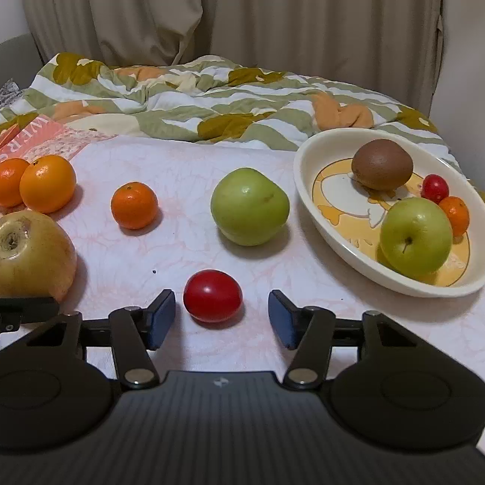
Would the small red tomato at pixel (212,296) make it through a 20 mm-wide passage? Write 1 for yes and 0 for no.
0
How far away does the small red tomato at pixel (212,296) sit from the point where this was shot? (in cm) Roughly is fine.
Roughly 13 cm.
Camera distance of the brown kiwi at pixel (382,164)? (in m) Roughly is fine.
Roughly 0.21 m.
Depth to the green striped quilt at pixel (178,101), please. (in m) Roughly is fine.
Roughly 0.79 m.
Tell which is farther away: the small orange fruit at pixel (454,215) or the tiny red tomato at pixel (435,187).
The tiny red tomato.
